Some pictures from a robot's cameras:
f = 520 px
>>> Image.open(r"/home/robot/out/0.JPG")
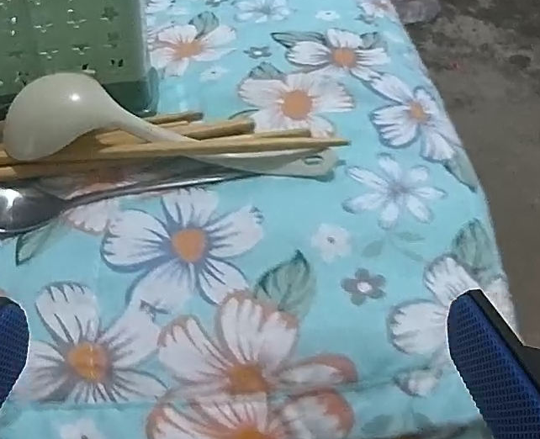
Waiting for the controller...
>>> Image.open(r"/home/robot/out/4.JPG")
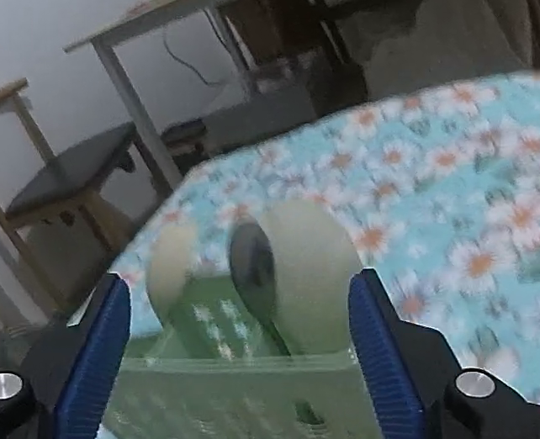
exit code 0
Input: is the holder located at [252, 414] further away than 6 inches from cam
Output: yes
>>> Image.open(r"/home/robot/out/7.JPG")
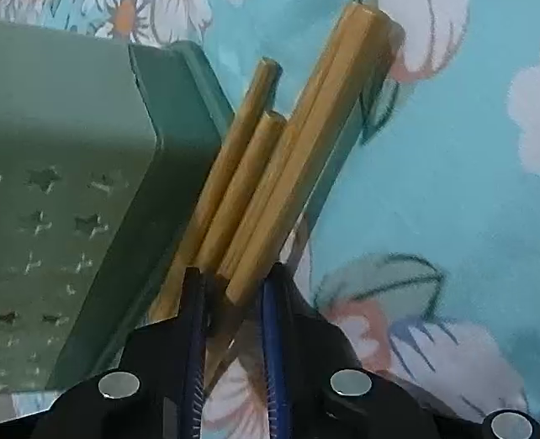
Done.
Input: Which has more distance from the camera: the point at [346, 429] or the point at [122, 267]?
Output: the point at [122, 267]
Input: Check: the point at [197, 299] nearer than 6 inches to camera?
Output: yes
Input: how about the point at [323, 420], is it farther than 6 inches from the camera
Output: no
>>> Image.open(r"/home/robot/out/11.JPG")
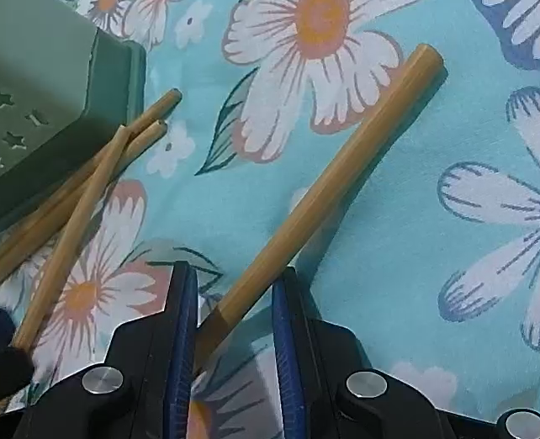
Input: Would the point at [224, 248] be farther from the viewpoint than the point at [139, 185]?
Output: no
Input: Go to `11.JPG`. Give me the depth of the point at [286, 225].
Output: about 4.5 inches
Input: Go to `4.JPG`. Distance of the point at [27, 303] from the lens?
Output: about 59.6 inches
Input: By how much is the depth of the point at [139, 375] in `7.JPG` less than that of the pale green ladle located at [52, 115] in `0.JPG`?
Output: 5.5 inches
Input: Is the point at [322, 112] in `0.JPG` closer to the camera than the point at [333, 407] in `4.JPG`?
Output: no
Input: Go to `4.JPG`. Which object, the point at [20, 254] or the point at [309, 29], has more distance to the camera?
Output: the point at [309, 29]
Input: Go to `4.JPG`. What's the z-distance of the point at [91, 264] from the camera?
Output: about 67.4 inches
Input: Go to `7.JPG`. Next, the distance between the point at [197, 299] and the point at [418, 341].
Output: about 1.9 inches
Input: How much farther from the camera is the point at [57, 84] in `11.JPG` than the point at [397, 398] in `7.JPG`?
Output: 3.1 inches
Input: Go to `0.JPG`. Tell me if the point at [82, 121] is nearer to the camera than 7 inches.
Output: no
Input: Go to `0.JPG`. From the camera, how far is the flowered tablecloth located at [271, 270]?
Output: about 8.5 inches
